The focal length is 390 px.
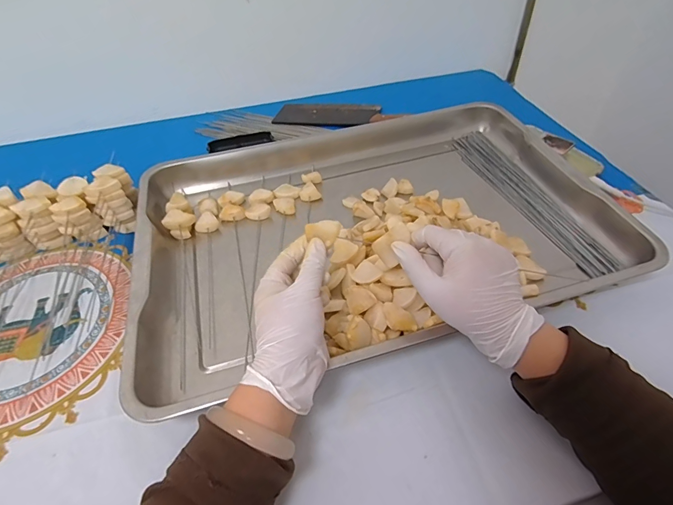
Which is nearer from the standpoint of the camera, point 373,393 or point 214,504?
point 214,504

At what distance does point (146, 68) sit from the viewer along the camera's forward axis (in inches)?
32.39

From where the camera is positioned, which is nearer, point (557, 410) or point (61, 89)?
point (557, 410)

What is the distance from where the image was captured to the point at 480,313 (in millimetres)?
319

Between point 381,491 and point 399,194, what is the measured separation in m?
0.39

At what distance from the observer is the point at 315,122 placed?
0.75m

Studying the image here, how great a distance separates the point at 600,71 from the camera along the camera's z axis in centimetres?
74.1

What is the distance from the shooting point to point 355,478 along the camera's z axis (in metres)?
0.34

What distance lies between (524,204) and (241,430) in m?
0.47

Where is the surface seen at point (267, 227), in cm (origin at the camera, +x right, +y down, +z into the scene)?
(-9.8, -3.6, 56.1)

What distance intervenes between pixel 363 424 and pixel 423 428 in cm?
5.6

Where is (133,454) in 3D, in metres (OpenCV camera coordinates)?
(-0.185, 0.184, 0.365)

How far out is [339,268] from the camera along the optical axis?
18.74 inches

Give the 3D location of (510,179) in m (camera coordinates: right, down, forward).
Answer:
(0.266, -0.112, 0.585)

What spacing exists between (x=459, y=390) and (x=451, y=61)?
2.832 ft

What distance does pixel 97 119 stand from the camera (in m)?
0.78

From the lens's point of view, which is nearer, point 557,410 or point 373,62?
point 557,410

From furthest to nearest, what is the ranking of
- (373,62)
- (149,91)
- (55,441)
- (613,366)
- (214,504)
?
(373,62) > (149,91) > (55,441) > (613,366) > (214,504)

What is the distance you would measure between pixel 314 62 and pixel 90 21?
0.50 metres

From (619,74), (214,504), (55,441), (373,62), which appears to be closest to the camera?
(214,504)

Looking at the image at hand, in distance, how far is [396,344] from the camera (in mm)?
377

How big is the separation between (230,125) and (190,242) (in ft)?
1.08

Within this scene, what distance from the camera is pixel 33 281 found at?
50.9 centimetres
